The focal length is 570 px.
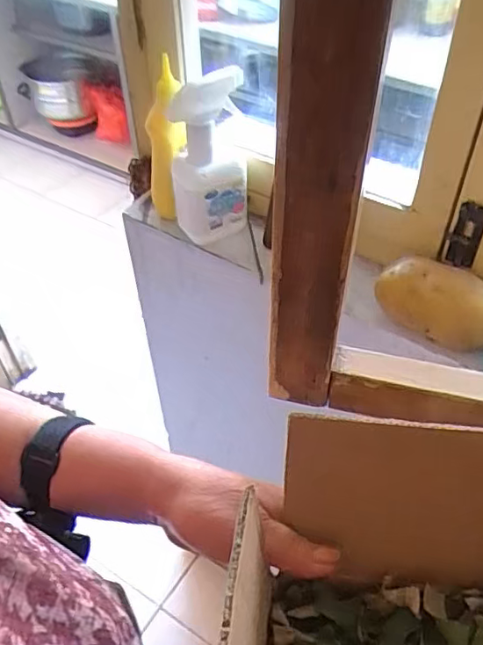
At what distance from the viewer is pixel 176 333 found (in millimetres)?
810

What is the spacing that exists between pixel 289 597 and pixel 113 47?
2266 millimetres

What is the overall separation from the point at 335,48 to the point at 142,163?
552 mm

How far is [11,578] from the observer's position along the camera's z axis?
0.25m

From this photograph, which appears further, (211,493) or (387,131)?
(387,131)

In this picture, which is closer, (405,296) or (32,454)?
(32,454)

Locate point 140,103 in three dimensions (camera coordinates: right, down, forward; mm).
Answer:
(-124, -268, 712)

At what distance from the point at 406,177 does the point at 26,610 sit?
661 mm

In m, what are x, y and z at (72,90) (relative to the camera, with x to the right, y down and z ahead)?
(-0.724, -0.995, 2.497)

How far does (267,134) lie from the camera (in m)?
0.63

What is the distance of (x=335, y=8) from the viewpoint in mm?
189

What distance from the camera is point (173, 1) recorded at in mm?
599

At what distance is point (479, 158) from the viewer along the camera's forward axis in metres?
0.58

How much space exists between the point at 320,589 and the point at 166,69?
1.676ft

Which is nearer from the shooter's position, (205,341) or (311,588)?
(311,588)

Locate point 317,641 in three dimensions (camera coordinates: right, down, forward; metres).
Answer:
(0.043, 0.181, 0.321)

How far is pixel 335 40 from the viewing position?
0.685 ft

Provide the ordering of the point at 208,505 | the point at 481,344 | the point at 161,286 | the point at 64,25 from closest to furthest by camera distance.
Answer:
the point at 208,505 → the point at 481,344 → the point at 161,286 → the point at 64,25

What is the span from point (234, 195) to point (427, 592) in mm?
441

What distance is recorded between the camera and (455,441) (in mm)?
310

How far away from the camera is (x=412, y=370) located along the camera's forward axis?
0.37 metres

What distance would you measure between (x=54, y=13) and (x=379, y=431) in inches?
104.94

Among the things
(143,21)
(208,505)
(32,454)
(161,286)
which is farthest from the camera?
(161,286)
